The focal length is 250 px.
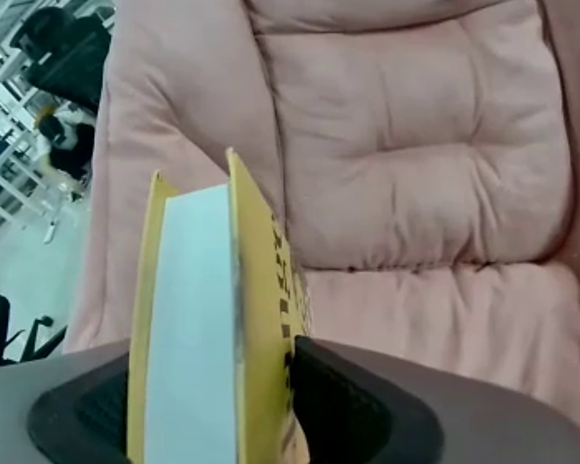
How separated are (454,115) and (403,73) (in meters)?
0.07

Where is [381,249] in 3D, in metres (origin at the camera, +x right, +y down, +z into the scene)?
(0.112, 0.021, 0.306)

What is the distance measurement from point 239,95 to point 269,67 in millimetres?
60

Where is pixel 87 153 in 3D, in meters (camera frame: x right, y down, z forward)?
(-1.842, -0.723, 1.744)

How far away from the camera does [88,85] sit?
0.80 metres

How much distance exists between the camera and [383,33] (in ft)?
0.78

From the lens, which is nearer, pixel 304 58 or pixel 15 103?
pixel 304 58

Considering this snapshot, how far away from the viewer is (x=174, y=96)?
20.6 centimetres

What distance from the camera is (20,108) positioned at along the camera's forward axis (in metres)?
1.51

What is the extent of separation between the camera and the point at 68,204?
1.68 metres

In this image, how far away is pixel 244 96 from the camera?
24.2 cm

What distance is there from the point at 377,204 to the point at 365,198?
16 mm

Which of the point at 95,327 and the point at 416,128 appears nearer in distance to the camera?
the point at 95,327

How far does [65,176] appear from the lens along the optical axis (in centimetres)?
163.2

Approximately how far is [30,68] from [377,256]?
1.39m

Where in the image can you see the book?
[198,343]

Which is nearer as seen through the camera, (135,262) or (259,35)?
(135,262)

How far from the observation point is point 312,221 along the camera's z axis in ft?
0.98
